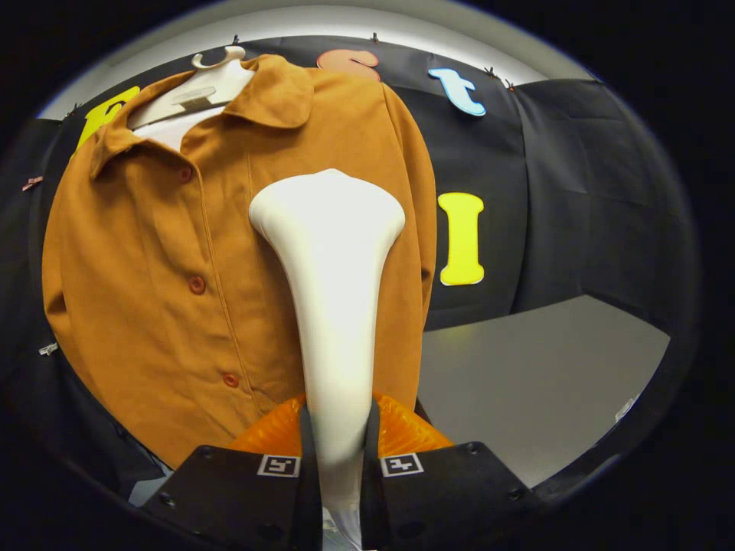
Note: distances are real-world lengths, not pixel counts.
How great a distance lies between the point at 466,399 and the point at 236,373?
0.21 metres

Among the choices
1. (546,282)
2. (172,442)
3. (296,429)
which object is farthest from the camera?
(546,282)

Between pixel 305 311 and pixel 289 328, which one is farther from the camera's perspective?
pixel 289 328

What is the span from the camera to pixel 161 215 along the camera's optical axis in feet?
0.46

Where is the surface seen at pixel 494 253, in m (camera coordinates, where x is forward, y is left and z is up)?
(0.764, -0.426, 0.087)

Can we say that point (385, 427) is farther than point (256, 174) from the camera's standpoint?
No

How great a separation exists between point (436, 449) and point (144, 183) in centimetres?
26.7

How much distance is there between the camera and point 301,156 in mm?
166

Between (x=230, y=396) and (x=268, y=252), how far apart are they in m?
0.15

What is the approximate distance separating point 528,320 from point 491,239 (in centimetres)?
48.6

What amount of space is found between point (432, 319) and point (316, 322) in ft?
2.29

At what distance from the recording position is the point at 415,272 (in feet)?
0.65

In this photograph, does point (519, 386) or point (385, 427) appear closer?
point (385, 427)

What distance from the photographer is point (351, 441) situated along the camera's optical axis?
0.10 metres

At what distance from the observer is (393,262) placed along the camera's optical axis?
0.19 metres

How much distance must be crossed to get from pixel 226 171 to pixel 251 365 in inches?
6.96

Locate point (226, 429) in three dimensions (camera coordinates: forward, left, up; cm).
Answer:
(17.0, 13.3, -17.2)

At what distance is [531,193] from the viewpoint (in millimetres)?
747

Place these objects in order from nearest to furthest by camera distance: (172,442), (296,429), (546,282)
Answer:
(296,429), (172,442), (546,282)

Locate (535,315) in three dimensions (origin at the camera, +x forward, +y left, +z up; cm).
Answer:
(34.8, -28.5, -7.2)

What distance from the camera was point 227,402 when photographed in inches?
6.67

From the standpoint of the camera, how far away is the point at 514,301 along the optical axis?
857 millimetres

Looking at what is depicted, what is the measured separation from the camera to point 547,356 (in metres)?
0.25
